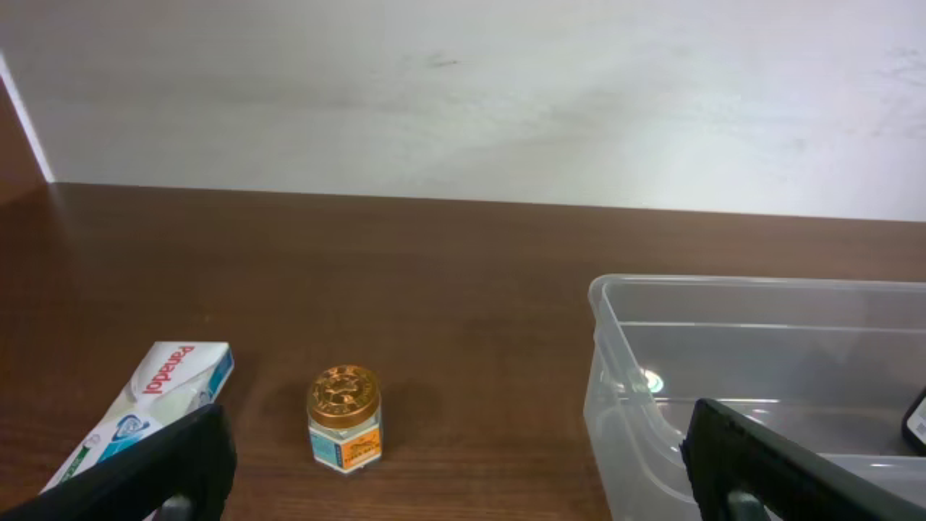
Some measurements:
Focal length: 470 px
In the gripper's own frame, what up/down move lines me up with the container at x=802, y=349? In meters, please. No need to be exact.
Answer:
Down by 0.12 meters.
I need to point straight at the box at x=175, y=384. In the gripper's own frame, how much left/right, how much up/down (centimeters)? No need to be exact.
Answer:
Left by 18 centimeters; down by 12 centimeters.
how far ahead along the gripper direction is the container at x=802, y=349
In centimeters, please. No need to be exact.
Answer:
18 centimeters.
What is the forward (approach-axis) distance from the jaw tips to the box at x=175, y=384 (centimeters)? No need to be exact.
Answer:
15 centimeters.
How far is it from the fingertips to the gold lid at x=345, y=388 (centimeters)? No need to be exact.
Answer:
18 centimeters.
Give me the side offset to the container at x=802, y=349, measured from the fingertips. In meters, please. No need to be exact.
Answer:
Right by 0.22 meters.
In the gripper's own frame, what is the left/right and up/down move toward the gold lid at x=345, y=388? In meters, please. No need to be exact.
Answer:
Left by 0.07 meters; down by 0.11 meters.
